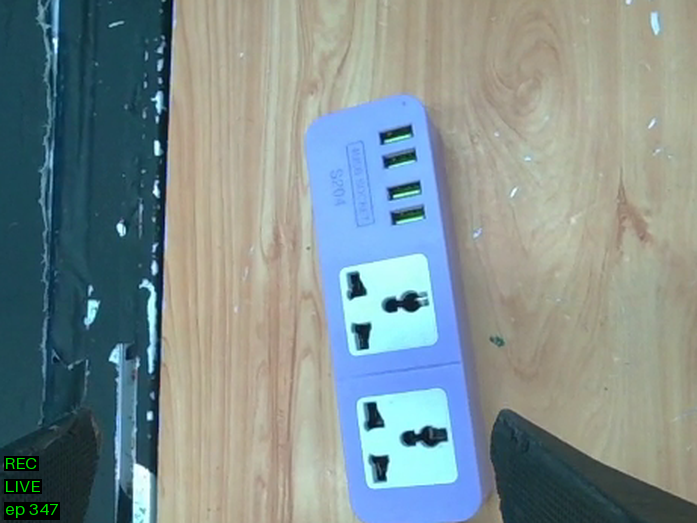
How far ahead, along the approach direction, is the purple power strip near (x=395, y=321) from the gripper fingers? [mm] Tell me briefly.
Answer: 79 mm along the approach axis.
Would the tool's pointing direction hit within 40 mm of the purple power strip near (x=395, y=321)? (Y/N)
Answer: N
